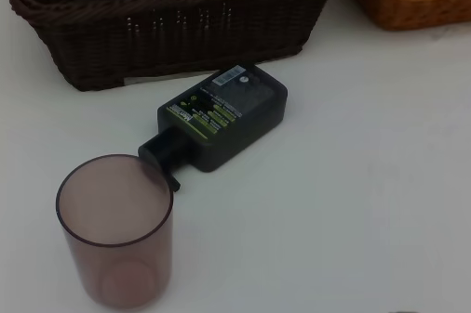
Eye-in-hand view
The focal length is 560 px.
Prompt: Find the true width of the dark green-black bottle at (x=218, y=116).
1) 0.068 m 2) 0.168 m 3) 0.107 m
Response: 1)

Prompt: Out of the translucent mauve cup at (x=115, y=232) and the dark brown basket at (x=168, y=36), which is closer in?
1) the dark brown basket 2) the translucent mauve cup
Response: 2)

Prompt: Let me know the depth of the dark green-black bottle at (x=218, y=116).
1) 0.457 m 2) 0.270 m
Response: 1)

